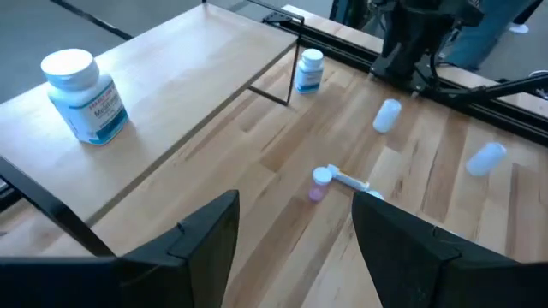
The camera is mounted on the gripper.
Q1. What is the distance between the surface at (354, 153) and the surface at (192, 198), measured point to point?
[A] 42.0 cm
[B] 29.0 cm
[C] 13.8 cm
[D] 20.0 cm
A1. [B] 29.0 cm

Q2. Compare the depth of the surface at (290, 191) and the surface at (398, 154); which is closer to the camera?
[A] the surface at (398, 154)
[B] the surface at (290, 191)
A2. [B] the surface at (290, 191)

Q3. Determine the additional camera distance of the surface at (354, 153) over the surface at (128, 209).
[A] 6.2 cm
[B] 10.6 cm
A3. [B] 10.6 cm

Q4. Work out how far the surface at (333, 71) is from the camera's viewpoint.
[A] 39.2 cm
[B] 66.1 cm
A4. [B] 66.1 cm

